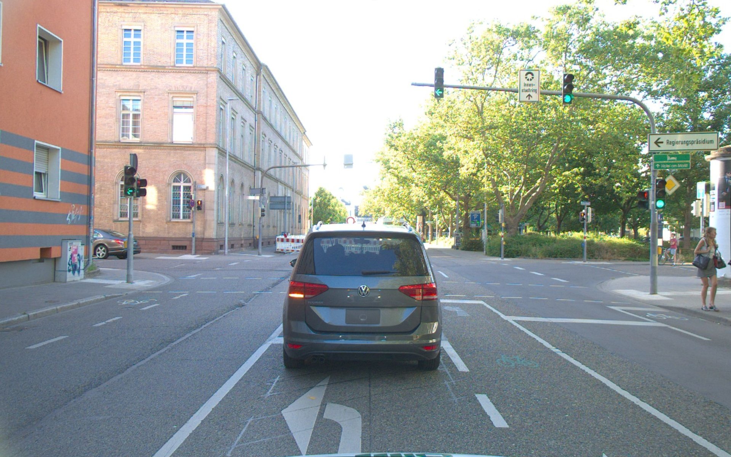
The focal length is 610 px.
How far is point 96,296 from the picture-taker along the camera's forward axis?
44.5ft

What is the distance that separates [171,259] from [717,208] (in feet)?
74.1

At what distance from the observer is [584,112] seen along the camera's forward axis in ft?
132

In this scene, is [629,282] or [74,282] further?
[629,282]

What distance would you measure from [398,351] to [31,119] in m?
12.9

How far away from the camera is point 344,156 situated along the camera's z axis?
38816 mm

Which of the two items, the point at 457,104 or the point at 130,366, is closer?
the point at 130,366

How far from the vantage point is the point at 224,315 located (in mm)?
11325

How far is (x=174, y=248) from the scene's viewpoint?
3519cm

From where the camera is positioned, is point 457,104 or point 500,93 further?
point 500,93

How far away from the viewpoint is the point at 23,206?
48.0 ft

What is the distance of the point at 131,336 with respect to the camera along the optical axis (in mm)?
9075

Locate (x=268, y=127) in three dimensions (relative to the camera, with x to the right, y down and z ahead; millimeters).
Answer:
(-8665, -7769, 51743)

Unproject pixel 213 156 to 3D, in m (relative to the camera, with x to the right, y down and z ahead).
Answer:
(-9.02, -3.73, 35.10)

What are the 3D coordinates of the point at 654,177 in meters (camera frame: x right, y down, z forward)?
(18.62, -2.98, 40.41)

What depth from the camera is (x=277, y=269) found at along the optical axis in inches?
926

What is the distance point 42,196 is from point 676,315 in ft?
51.1

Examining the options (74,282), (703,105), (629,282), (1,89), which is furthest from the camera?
(703,105)

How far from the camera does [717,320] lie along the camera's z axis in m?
12.5

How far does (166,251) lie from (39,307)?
2412 centimetres

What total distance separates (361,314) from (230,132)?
34.7 meters

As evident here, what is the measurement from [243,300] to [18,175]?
240 inches

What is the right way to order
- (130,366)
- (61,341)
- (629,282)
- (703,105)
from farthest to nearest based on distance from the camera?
(703,105), (629,282), (61,341), (130,366)
